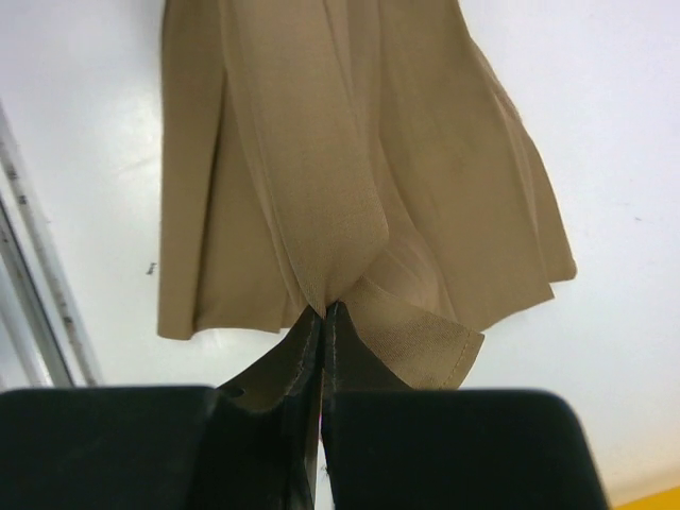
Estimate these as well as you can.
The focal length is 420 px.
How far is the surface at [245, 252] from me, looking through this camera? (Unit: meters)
The surface at [245, 252] has a depth from the camera of 0.352 meters.
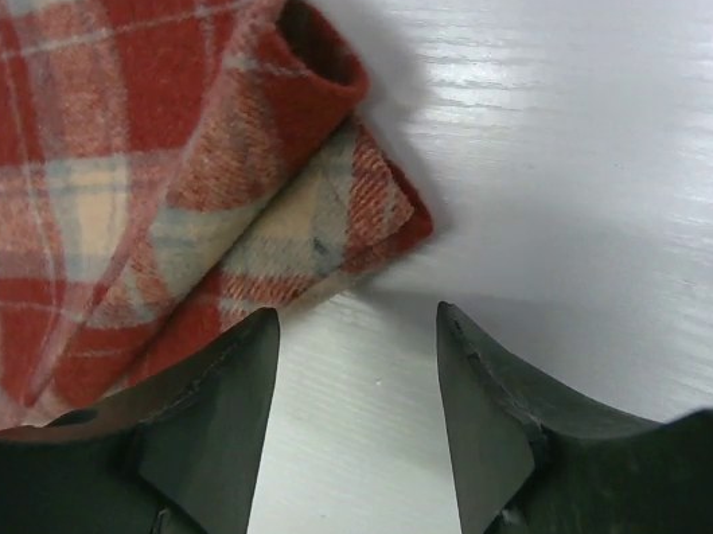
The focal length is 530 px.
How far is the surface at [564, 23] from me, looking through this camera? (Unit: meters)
The surface at [564, 23] has a depth from the camera of 0.116 meters.
